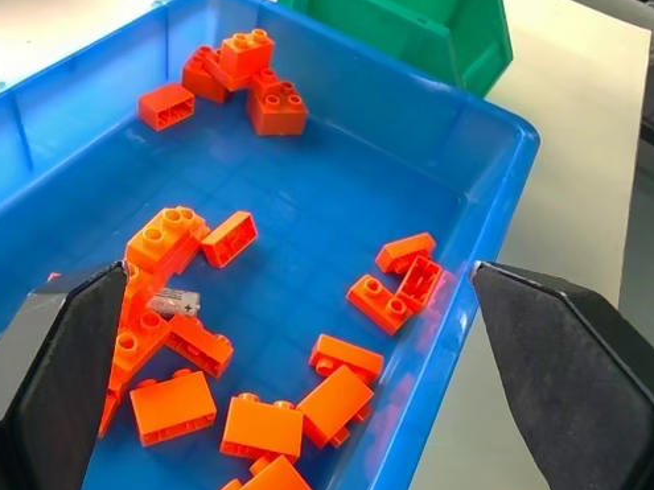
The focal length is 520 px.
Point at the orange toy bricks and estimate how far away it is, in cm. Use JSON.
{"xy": [263, 427], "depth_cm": 19.3}
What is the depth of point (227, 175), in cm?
29.1
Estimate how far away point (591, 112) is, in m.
0.43
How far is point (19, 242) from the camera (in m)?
0.24
